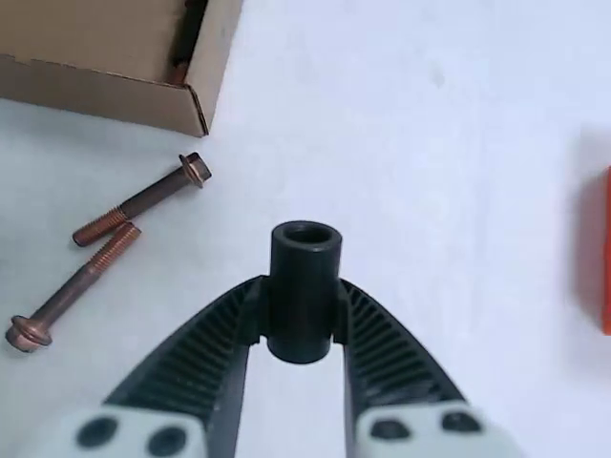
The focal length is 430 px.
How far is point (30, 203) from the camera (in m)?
0.222
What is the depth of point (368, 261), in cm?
23.1
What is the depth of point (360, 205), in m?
0.237
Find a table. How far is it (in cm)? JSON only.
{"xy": [430, 143], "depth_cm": 24.8}
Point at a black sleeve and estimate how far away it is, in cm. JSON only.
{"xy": [305, 250], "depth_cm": 11.5}
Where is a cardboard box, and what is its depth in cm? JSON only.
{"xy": [115, 91], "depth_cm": 20.2}
